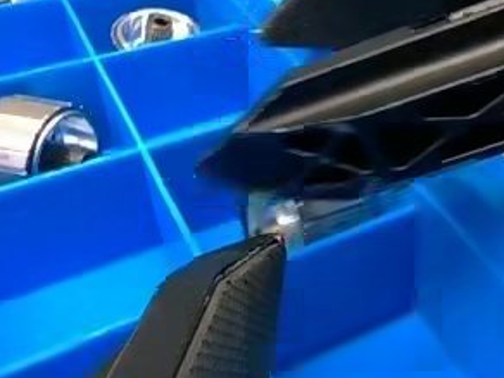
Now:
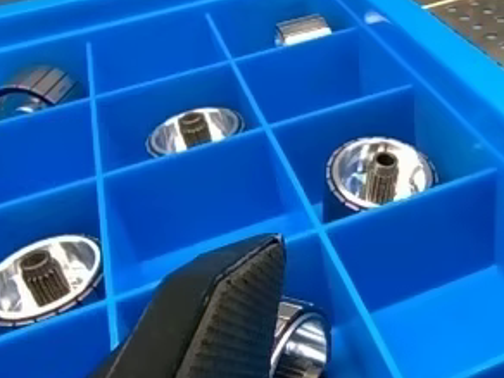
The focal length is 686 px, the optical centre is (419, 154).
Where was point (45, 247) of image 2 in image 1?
out of view
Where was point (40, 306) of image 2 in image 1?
out of view
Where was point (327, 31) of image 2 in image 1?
out of view
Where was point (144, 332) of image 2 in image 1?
on the gripper
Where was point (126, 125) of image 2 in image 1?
out of view
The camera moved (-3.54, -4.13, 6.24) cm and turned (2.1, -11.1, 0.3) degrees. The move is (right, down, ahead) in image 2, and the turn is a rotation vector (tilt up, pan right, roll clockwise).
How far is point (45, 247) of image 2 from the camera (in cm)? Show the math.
Same point in image 1: out of view, so can't triangulate
Depth by eye ≈ 18.4 cm
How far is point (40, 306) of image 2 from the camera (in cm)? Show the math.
Same point in image 1: out of view, so can't triangulate
Depth by eye ≈ 16.9 cm
